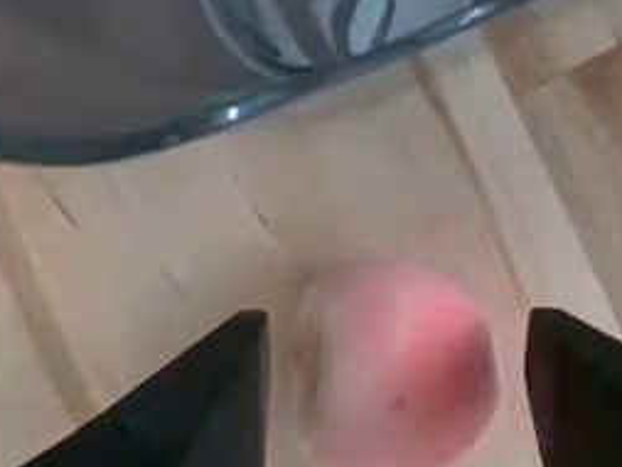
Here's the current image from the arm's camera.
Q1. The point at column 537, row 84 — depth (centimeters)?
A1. 12 centimeters.

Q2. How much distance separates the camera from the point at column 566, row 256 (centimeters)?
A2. 13 centimeters.

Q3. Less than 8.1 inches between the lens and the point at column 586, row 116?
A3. Yep.

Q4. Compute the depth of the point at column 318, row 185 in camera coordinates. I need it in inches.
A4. 5 inches.

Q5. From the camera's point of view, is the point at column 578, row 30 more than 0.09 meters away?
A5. Yep.

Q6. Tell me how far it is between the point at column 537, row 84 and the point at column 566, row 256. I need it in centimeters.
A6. 3 centimeters.

